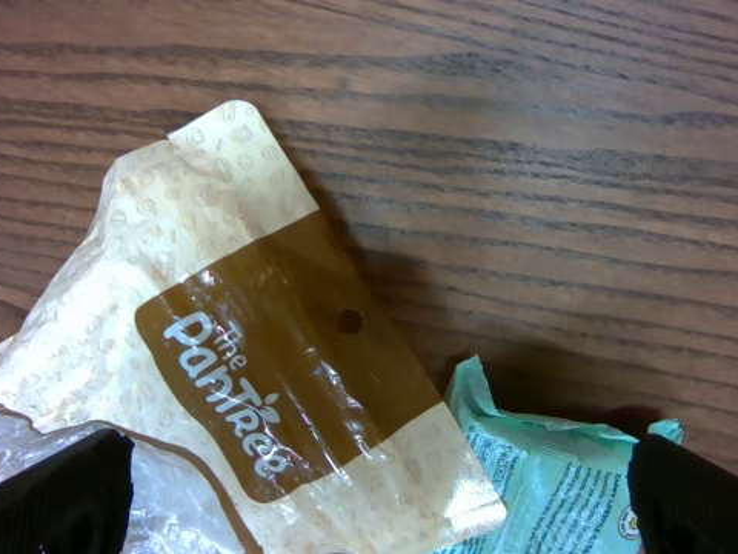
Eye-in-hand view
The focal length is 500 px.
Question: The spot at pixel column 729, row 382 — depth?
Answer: 15.6 cm.

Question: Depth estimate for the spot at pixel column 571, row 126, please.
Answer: 14.9 cm.

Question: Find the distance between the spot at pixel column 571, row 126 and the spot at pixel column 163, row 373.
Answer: 14.1 cm.

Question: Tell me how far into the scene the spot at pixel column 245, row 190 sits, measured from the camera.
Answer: 15.1 cm.

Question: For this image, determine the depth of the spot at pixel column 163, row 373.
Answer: 14.5 cm.

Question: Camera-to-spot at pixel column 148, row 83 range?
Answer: 16.8 cm.

